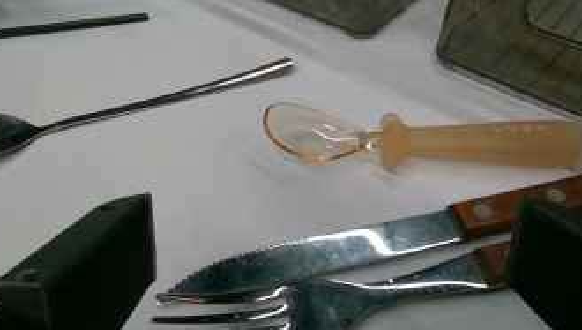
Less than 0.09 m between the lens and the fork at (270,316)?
No
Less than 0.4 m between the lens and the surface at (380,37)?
Yes
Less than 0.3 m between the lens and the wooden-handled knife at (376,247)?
Yes
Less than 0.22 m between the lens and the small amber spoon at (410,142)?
Yes
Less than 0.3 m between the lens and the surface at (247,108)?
Yes
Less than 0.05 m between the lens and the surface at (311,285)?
No
